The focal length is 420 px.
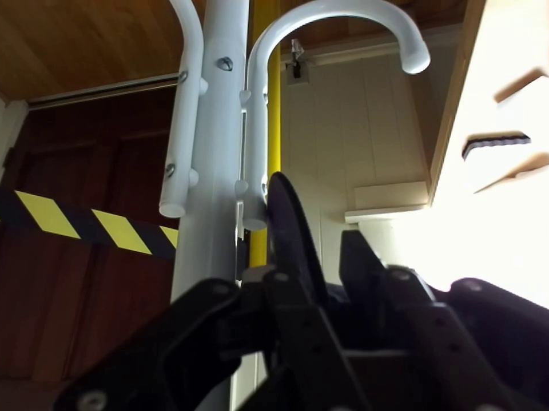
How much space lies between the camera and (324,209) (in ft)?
3.824

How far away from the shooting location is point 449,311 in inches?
4.15

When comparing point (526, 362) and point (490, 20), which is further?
point (490, 20)

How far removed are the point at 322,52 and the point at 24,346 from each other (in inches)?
52.46

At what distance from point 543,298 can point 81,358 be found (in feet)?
3.854

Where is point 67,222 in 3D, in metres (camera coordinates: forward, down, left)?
(0.537, 0.022, 0.274)

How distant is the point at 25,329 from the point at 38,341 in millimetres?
72

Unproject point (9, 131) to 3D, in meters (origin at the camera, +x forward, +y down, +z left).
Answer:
(1.691, -0.315, 1.115)

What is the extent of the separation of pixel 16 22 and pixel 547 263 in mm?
1784

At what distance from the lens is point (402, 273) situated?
132 millimetres

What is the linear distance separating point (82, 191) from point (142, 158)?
0.248 meters

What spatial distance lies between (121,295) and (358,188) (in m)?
0.757

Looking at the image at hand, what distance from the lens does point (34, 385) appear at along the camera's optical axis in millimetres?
1141

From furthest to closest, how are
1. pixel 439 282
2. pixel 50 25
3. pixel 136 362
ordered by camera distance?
1. pixel 50 25
2. pixel 439 282
3. pixel 136 362

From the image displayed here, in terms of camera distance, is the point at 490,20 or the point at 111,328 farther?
the point at 111,328

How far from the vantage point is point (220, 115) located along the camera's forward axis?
11.47 inches

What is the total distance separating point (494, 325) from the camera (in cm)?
11.4

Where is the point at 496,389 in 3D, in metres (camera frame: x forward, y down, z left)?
(0.077, 0.033, -0.039)

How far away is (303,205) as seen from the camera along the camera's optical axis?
46.80 inches

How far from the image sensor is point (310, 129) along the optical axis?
51.51 inches

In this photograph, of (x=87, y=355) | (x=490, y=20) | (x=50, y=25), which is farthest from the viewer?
(x=50, y=25)

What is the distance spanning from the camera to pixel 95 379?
8.4cm

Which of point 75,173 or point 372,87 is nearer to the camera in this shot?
point 372,87
